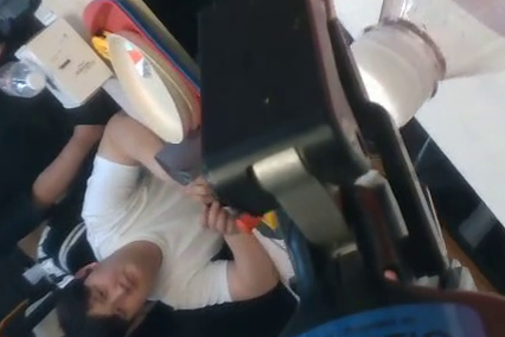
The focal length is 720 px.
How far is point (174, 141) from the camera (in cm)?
135.2
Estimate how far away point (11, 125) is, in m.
2.105
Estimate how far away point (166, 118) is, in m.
1.354
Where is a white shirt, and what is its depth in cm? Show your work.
Pixel: (130, 205)
Edge pixels: (87, 184), (228, 290)
Apparent size = sqrt((228 - 87)^2 + (290 - 184)^2) = 176 px
True size ≈ 46.9 cm
Depth = focal length * true size / apparent size = 720 * 46.9 / 176 = 191.9 cm
